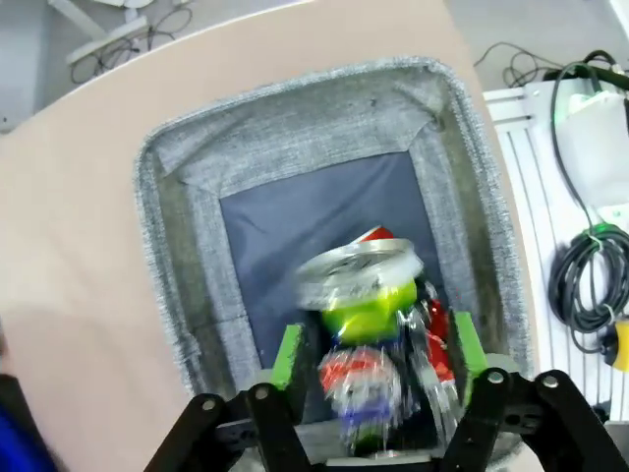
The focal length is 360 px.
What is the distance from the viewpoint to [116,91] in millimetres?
303

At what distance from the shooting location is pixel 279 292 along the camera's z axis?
27.7 centimetres

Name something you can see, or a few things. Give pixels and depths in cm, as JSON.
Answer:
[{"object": "basket", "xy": [167, 285], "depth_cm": 21.3}, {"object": "red can", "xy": [438, 330], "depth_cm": 23.1}]

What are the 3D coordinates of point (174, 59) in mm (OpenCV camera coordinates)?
(-137, -177, 298)

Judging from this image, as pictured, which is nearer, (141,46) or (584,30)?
(584,30)

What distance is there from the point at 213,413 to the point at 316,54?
0.291 m

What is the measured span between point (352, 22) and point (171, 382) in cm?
37.4

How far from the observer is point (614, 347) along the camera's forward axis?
14.45 inches

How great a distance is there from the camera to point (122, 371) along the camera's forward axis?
0.303 metres

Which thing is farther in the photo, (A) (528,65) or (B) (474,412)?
(A) (528,65)

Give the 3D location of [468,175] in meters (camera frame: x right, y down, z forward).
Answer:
(0.106, -0.046, 0.228)

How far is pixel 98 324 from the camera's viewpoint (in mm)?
304

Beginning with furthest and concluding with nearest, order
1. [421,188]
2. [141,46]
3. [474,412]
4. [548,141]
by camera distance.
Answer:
[141,46] > [548,141] > [421,188] > [474,412]

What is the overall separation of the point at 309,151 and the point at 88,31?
1.602 m

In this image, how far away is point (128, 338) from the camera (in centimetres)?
30.2

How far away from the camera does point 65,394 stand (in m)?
0.309

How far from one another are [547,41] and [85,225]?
4.692 ft

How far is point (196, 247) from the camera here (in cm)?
27.1
